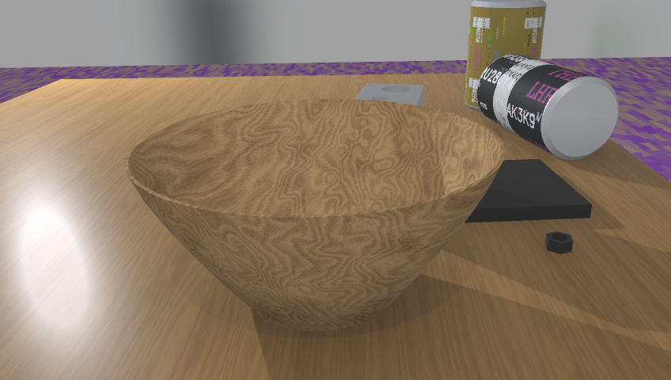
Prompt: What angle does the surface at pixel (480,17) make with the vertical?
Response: about 0°

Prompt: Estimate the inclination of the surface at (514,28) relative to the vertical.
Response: about 0°

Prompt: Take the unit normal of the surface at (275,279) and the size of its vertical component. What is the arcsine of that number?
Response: about 31°

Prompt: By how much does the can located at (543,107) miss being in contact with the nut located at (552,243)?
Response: about 13.5cm

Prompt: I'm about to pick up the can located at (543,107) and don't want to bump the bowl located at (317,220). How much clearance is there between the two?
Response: about 16.2cm

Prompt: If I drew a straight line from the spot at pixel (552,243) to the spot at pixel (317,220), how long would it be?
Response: about 18.0cm

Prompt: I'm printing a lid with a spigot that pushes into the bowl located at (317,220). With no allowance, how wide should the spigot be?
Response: about 16.0cm

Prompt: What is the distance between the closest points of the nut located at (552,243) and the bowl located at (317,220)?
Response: about 7.2cm

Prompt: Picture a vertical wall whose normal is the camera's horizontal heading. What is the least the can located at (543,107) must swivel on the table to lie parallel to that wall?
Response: about 78°

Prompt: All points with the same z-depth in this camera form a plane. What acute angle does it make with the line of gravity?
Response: about 22°

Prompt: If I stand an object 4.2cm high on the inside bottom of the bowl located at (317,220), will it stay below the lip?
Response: yes

